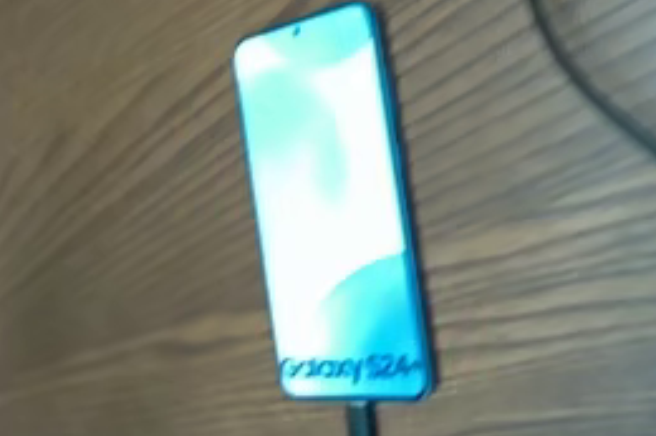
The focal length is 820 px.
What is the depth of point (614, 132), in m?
0.28
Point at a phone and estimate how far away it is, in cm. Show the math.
Location: (349, 318)
Edge pixels: (303, 17), (360, 399)
Span in the image = √((360 − 303)² + (399 − 17)²) = 386 px
Actual span ≈ 15.8 cm
Depth = focal length × actual span / span in the image = 820 × 15.8 / 386 = 33.6 cm
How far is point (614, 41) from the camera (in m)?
0.28
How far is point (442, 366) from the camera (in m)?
0.32
